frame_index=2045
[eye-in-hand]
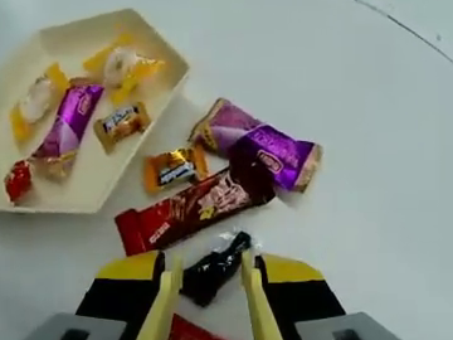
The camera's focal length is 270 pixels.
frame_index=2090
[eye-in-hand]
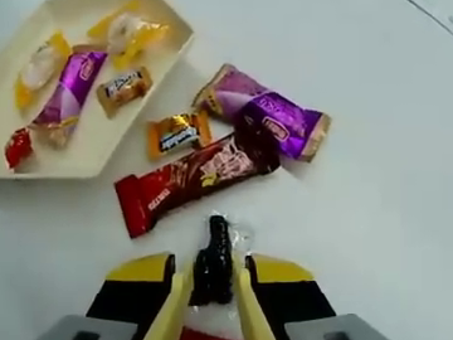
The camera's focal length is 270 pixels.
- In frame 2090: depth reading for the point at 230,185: 15.5 cm
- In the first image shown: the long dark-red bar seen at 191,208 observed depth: 15.5 cm
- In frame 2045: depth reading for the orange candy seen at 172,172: 16.8 cm
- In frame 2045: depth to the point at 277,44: 23.2 cm
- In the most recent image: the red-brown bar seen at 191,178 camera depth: 15.0 cm
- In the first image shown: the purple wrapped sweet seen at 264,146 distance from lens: 16.7 cm
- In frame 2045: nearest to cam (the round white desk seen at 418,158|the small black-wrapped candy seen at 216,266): The small black-wrapped candy
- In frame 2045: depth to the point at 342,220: 16.3 cm
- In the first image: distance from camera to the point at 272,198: 15.9 cm
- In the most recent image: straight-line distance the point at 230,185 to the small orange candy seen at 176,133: 4.6 cm
